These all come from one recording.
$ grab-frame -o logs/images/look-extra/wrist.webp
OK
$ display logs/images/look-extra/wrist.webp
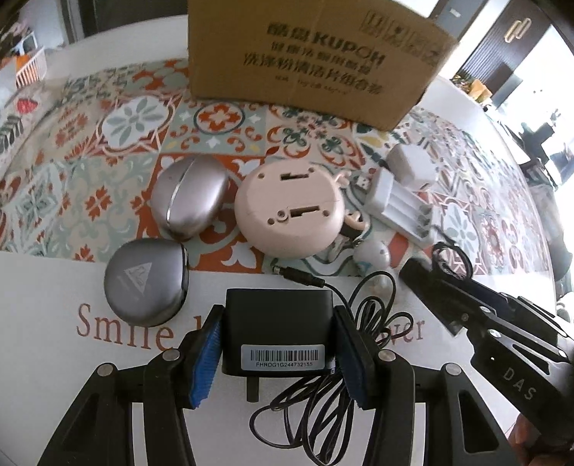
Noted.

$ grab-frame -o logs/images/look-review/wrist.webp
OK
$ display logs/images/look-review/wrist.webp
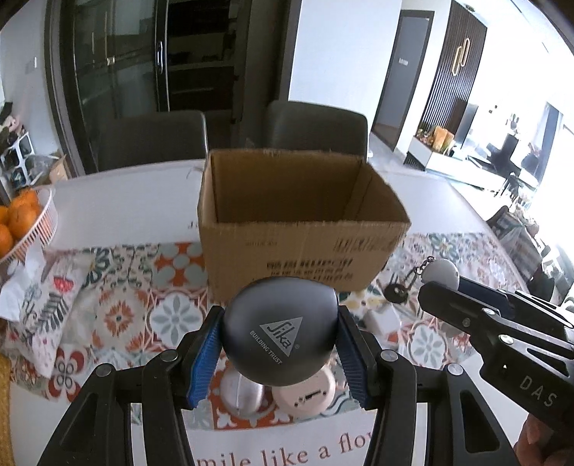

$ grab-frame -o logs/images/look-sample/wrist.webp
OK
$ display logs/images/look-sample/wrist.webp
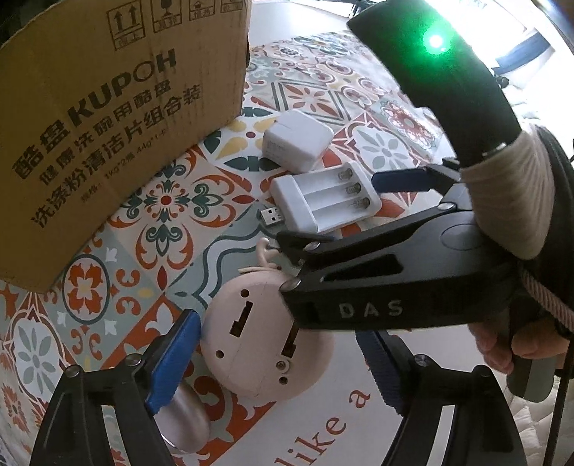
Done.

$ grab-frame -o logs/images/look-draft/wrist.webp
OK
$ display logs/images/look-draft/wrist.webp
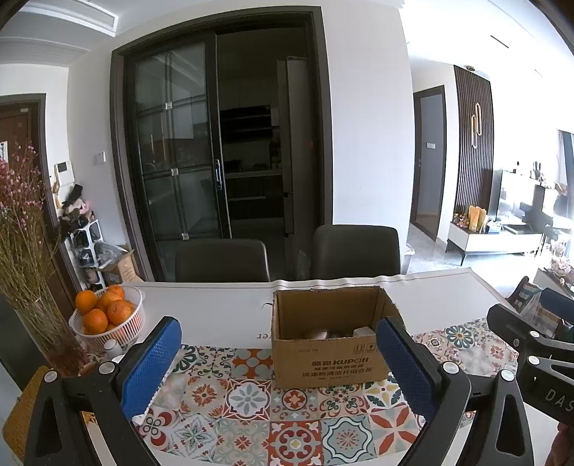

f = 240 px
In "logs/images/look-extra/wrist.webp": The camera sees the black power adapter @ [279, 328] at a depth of 9.6 centimetres.
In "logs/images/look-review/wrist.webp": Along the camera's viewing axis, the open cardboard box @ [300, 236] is 23.2 centimetres out.
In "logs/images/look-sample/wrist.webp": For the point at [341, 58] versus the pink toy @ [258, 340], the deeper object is the point at [341, 58].
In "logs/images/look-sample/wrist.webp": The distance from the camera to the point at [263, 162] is 18.3 centimetres.
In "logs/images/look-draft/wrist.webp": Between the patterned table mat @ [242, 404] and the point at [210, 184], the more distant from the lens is the point at [210, 184].
